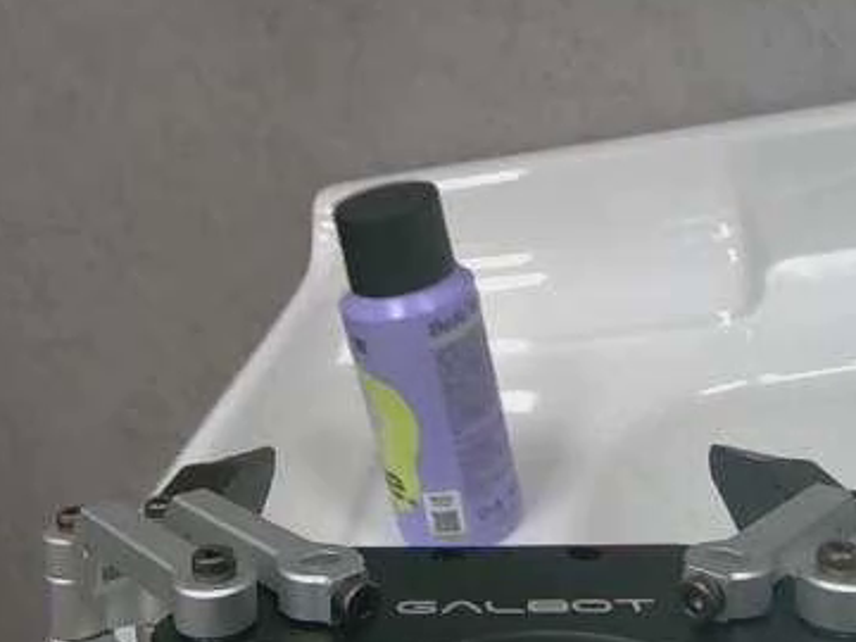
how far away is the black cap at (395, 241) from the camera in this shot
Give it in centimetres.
26.8
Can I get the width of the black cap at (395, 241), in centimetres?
3.1
